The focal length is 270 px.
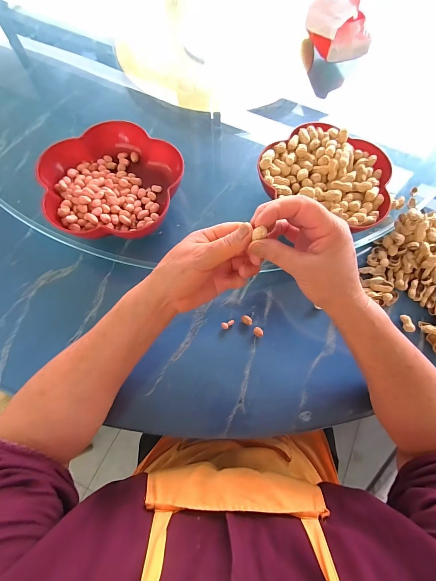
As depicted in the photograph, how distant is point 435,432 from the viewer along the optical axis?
254 millimetres

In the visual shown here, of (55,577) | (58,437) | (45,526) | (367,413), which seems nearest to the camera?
(55,577)

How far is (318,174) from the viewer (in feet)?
1.22

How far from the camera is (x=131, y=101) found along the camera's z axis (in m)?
0.49

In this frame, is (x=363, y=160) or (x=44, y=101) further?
(x=44, y=101)

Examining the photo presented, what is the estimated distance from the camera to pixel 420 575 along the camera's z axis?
0.17 meters

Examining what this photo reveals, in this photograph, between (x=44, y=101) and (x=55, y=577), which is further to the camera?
(x=44, y=101)

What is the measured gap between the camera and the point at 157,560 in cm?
20.0

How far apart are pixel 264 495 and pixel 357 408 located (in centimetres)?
15.4

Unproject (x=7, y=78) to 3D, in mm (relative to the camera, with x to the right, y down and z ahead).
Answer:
(-366, -367, 529)

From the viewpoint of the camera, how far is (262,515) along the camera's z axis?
24.9 cm

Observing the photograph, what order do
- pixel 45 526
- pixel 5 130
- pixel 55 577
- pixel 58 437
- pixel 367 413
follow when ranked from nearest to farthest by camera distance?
pixel 55 577, pixel 45 526, pixel 58 437, pixel 367 413, pixel 5 130

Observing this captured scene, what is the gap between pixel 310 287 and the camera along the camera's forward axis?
0.24m

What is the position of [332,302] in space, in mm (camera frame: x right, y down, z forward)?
(108, 13, 248)

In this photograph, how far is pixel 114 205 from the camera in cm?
37.1

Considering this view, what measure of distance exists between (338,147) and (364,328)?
0.873ft

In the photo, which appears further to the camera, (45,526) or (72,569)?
(45,526)

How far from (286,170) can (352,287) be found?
21.7 cm

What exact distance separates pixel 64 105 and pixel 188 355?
0.48 metres

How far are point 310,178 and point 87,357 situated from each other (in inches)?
13.93

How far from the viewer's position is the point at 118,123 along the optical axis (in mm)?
393

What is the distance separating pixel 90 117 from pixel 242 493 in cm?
59.5

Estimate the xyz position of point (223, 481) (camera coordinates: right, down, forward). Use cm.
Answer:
(0.7, 20.5, 27.8)
